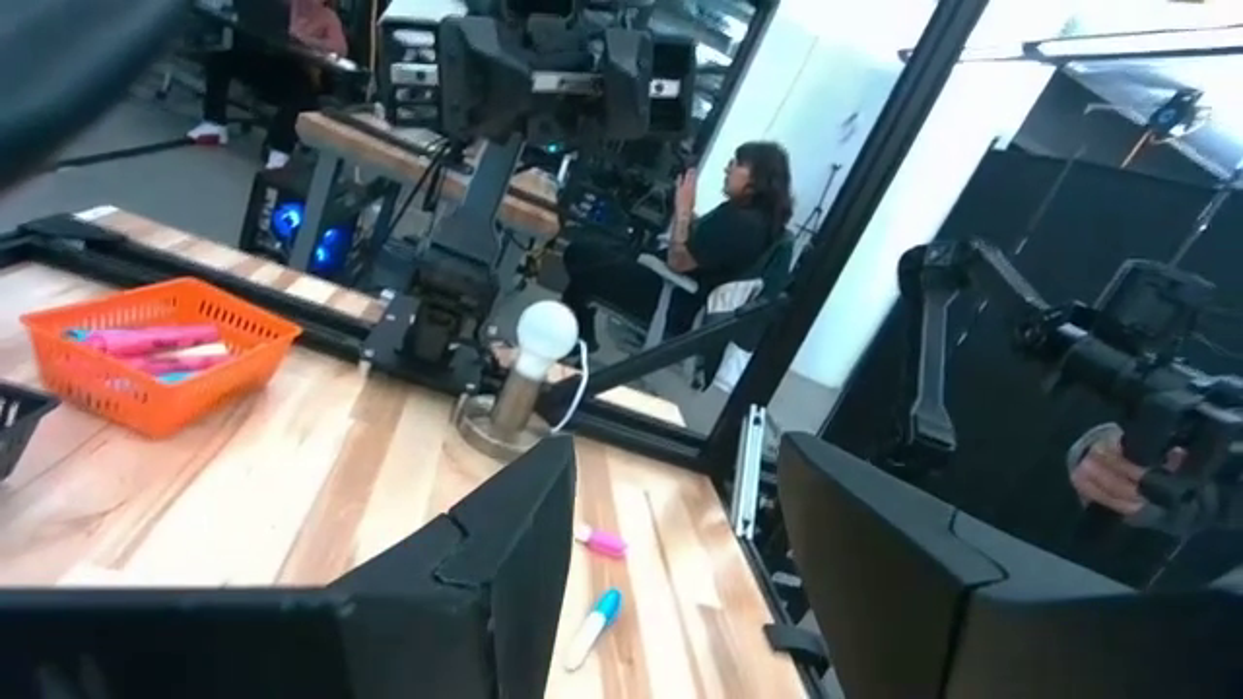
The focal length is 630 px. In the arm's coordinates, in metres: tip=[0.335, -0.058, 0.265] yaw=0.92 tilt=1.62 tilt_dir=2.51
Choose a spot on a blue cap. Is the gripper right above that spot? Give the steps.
Blue cap: at (608, 602)
Where the gripper would land: below the picture
Error right in the picture ≈ 0.076 m
Error up in the picture ≈ 0.308 m
Picture right, in the arm's axes = (cos(yaw), sin(yaw)) = (cos(0.92), sin(0.92)) = (0.606, 0.796)
Picture up, in the arm's axes = (-sin(yaw), cos(yaw)) = (-0.796, 0.606)
Move = error right × picture right + error up × picture up = 0.076 × (0.606, 0.796) + 0.308 × (-0.796, 0.606) = (-0.199, 0.247) m
Goal = tip + move = (0.335, -0.058) + (-0.199, 0.247) = (0.136, 0.189) m
Distance to move = √((-0.199)² + 0.247²) = 0.317 m
Lined up (within 0.02 m)? 0.317 ≥ 0.02, so no
